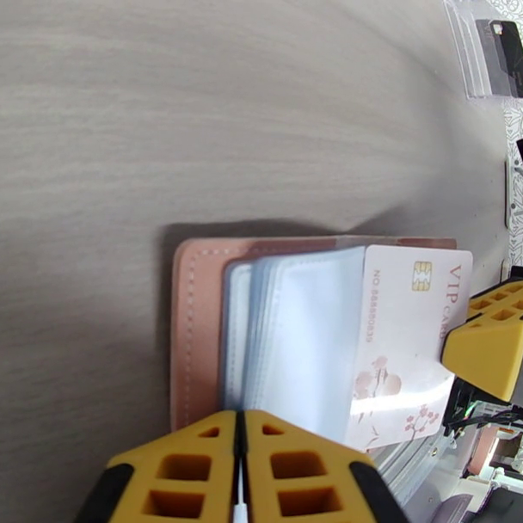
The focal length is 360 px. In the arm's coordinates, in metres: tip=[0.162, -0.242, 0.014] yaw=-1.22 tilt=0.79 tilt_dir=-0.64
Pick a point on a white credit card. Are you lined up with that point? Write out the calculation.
White credit card: pixel (415, 289)
Going straight down, the gripper lands at: (218, 418)
Gap right in the image ≈ 0.071 m
Gap up in the image ≈ 0.033 m
Image right, in the arm's axes = (cos(yaw), sin(yaw)) = (cos(-1.22), sin(-1.22)) = (0.344, -0.939)
Image up, in the arm's axes = (-sin(yaw), cos(yaw)) = (0.939, 0.344)
Move = gap right × image right + gap up × image up = 0.071 × (0.344, -0.939) + 0.033 × (0.939, 0.344) = (0.055, -0.055) m
Goal = tip + move = (0.162, -0.242) + (0.055, -0.055) = (0.217, -0.297) m
Length of the move = √(0.055² + (-0.055)²) = 0.078 m
Lined up (within 0.02 m)? 0.078 ≥ 0.02, so no
